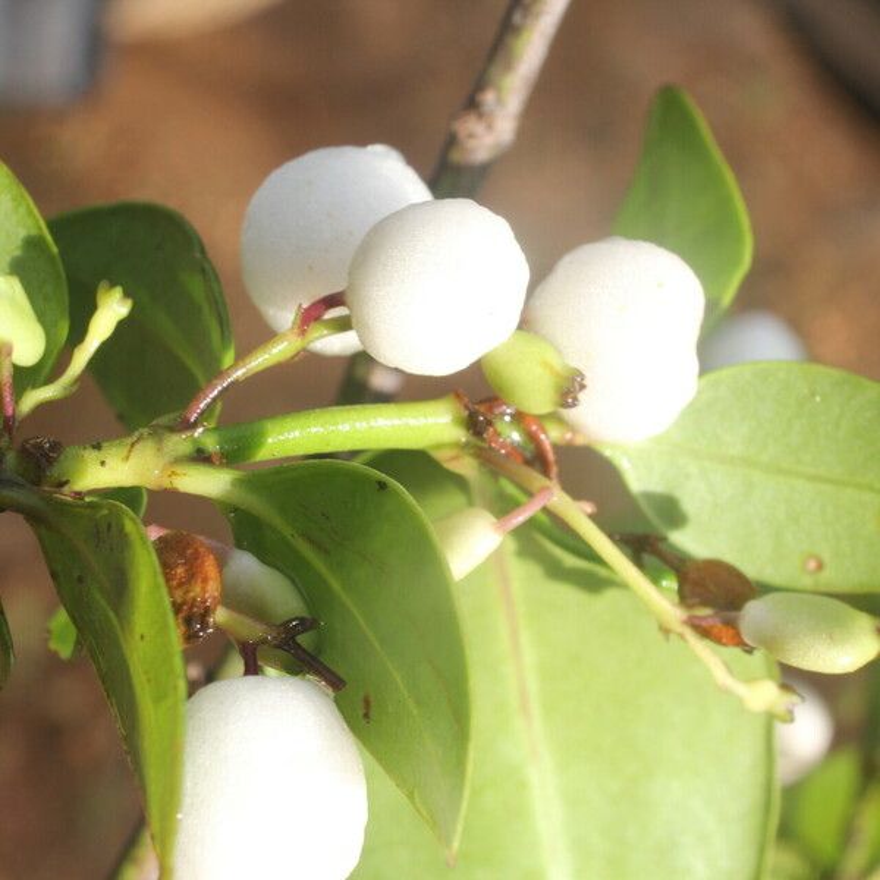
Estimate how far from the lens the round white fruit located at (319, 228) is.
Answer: About 11.0 cm
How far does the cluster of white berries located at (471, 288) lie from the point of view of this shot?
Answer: About 10.1 cm
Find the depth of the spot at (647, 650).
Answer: About 12.2 cm
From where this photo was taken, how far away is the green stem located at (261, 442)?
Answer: About 10.3 cm
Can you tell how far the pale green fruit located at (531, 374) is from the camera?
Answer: About 10.5 cm
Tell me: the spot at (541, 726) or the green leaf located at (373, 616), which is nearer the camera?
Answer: The green leaf located at (373, 616)
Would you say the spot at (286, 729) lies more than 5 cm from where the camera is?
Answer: Yes
